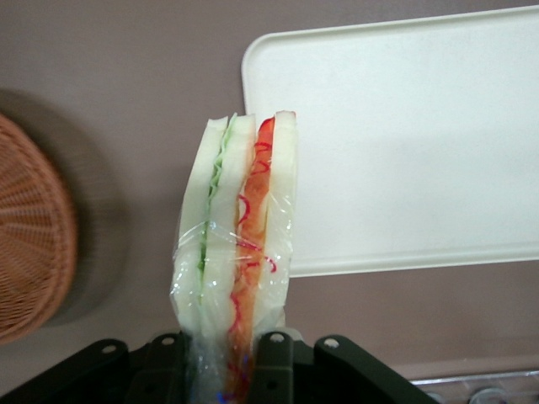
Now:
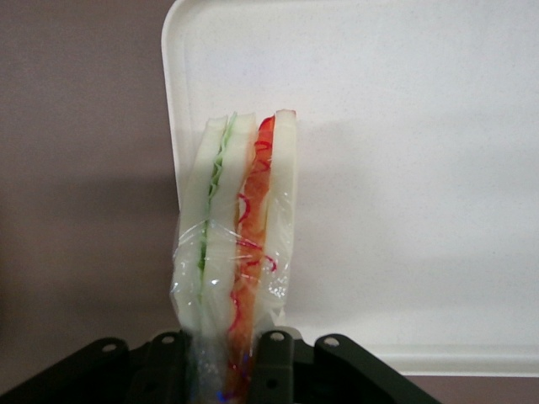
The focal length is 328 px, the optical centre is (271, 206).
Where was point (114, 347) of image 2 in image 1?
on the gripper
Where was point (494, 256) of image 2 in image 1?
[448, 189]
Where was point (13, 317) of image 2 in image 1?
[138, 253]
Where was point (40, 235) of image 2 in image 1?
[159, 195]
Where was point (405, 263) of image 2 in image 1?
[394, 197]
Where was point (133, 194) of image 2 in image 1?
hidden
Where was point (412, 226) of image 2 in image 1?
[397, 173]
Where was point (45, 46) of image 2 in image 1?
[169, 74]
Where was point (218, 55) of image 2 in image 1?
[277, 74]
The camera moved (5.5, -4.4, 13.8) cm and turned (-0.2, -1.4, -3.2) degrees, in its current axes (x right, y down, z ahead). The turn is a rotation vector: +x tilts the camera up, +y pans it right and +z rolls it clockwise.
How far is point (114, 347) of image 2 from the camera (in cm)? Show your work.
Same point in image 1: it moves with the camera, so can't triangulate
Depth by eye: about 11.0 cm
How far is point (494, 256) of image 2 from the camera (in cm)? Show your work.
Same point in image 1: (448, 189)
Lens distortion: small
Corrected for the turn = (448, 189) rotated by (0.2, 1.4, 3.2) degrees = (459, 198)
Disparity in y = 198 - 256 = -58 px
Pixels from centre = 198 - 206 = -8 px
Depth = (focal length * move down - pixels from centre * move ahead) / disparity = (328 * (-4.4) - (-8) * 13.8) / (-58) = (-1443.2 - (-110.4)) / (-58) = -1332.8 / (-58) = 23.0 cm
